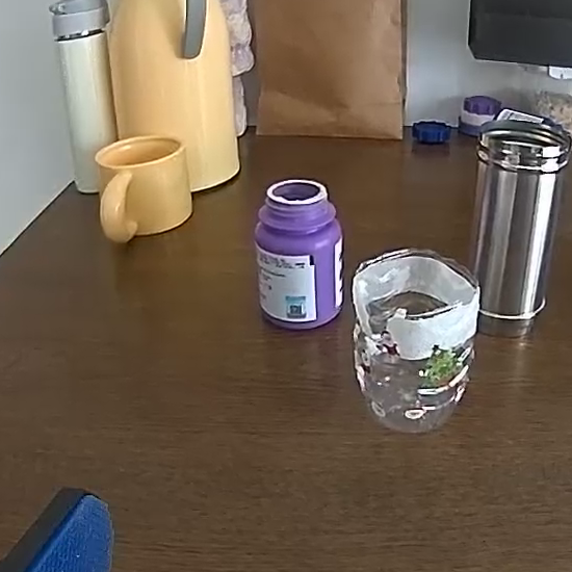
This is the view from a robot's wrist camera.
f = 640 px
If you pull the steel cup at (517,228) toward the centre of the photo, on which side of it are you, right or left?
(a) left (b) right
Answer:
a
Counting sideways only, which of the purple jar at (297,256) or the yellow mug at (140,186) sits farther from the right side of the frame?
(a) the yellow mug (b) the purple jar
Answer:
a
If you tore the picture into two strips with a vertical tear separating the steel cup at (517,228) from the purple jar at (297,256), which strip would the purple jar at (297,256) be on, the right or left strip?
(a) left (b) right
Answer:
a
Splitting the image down the middle and listing items per half, on which half's list, right or left, does the yellow mug at (140,186) not appear?
(a) left (b) right
Answer:
b
